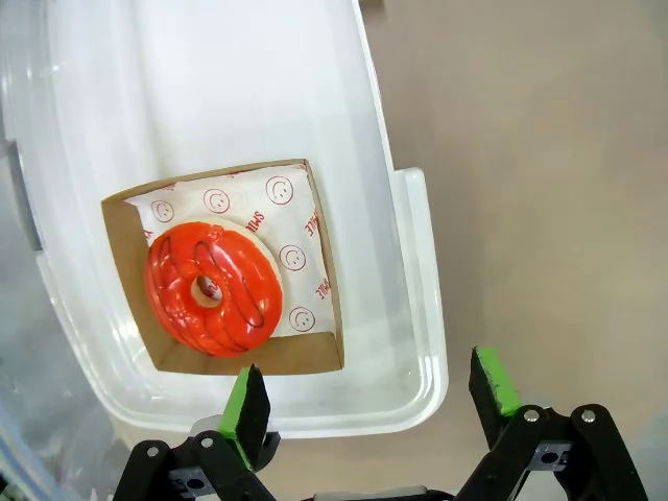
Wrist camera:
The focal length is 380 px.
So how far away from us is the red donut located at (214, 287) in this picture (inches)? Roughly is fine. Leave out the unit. 9
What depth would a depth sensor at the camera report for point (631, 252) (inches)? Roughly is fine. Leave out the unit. 8
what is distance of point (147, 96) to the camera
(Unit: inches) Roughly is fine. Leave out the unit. 9
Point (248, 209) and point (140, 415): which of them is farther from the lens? point (140, 415)
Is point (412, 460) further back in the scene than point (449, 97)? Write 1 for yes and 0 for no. 1
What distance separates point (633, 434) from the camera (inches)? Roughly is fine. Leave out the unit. 11
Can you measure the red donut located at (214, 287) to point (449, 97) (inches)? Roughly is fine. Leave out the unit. 7
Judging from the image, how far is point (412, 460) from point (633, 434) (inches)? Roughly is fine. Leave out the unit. 10
